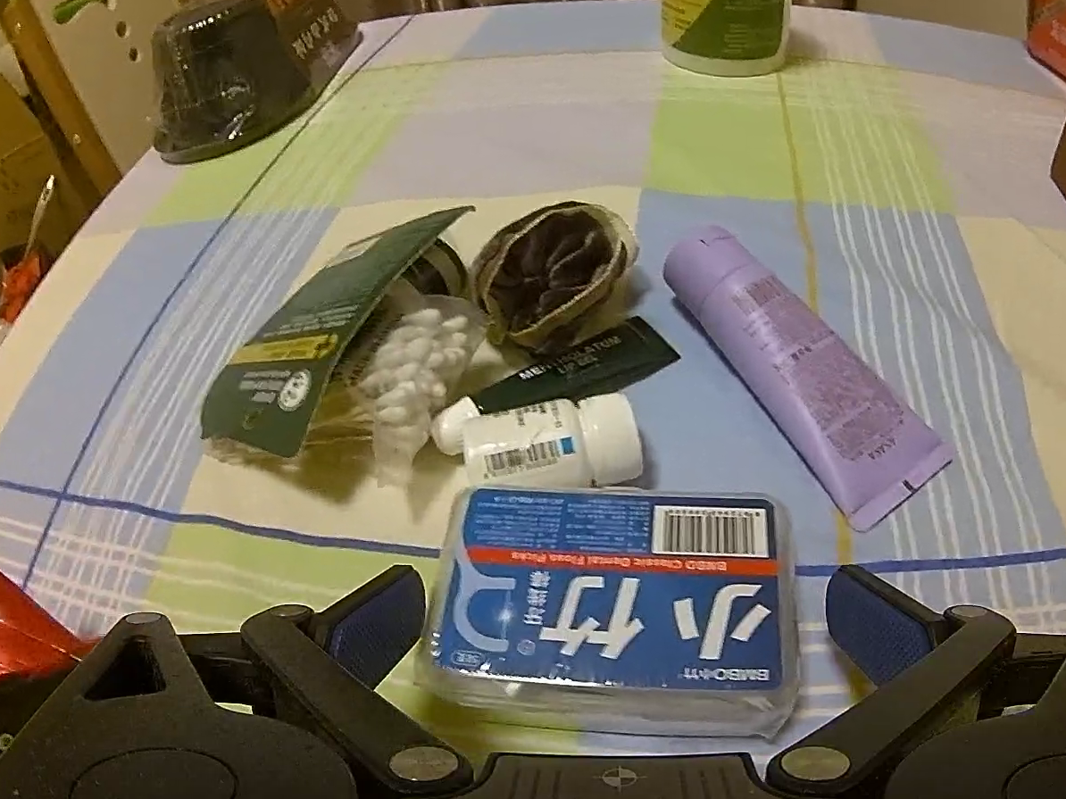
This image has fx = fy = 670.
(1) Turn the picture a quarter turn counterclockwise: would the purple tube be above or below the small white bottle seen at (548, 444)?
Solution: above
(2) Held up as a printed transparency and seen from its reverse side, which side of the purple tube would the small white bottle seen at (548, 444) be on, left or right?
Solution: right
